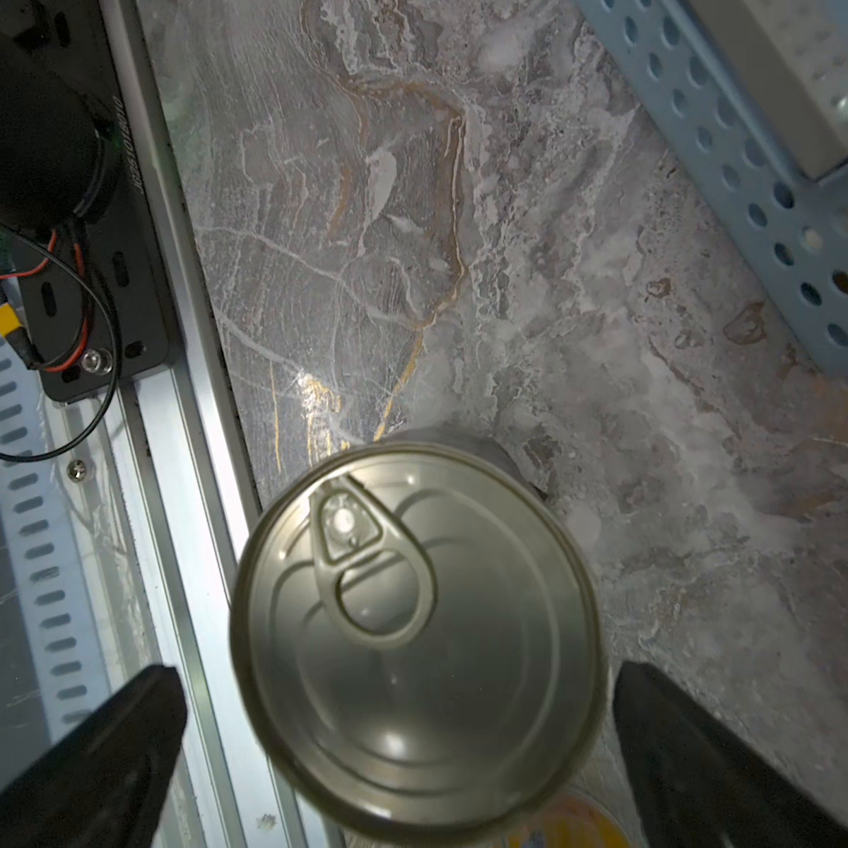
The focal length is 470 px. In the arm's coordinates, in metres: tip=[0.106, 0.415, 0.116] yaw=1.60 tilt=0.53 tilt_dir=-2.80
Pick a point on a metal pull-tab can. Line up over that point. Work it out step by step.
Metal pull-tab can: pixel (417, 639)
Spot straight below the gripper: (406, 688)
Offset right in the image ≈ 0.003 m
Offset up in the image ≈ 0.010 m
Image right, in the arm's axes = (cos(yaw), sin(yaw)) = (cos(1.60), sin(1.60)) = (-0.029, 1.000)
Image up, in the arm's axes = (-sin(yaw), cos(yaw)) = (-1.000, -0.029)
Move = offset right × image right + offset up × image up = 0.003 × (-0.029, 1.000) + 0.010 × (-1.000, -0.029) = (-0.010, 0.003) m
Target = tip + move = (0.106, 0.415) + (-0.010, 0.003) = (0.096, 0.418) m
Distance to move = √((-0.010)² + 0.003²) = 0.010 m
Lined up before the move (within 0.02 m)? 0.010 < 0.02, so yes
